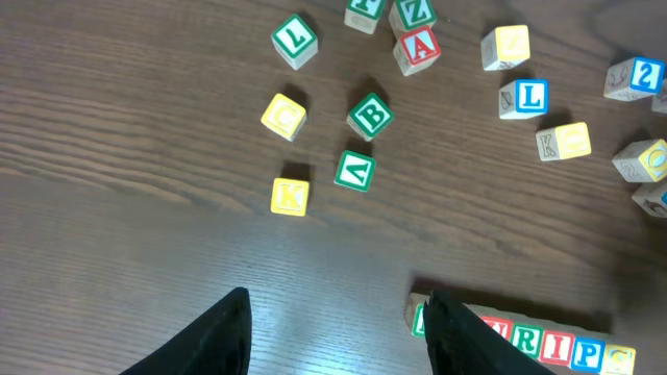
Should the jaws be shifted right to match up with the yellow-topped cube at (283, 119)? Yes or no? No.
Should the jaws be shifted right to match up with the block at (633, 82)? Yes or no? Yes.
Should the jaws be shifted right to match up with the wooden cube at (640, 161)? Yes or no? Yes.
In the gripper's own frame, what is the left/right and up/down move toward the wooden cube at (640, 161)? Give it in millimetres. Right: 281 mm, down: 42 mm.
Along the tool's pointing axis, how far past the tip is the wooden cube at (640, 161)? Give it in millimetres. 217 mm.
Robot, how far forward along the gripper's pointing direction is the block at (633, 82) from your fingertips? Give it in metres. 0.247 m.
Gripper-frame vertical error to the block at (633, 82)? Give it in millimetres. Up: 23 mm.
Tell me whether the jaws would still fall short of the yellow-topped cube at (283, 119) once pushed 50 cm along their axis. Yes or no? No.
